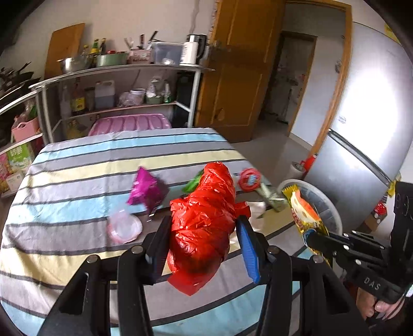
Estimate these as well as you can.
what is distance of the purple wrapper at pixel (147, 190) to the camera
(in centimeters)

20.6 cm from the camera.

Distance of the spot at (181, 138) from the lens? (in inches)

Depth: 16.8 in.

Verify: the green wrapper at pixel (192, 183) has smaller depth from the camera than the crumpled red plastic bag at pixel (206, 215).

No.

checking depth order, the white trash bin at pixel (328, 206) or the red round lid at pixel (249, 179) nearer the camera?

The red round lid, it seems.

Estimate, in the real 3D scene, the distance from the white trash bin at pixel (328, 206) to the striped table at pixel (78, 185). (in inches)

About 25.8 in, straight-line.

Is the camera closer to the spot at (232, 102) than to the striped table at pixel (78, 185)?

No.

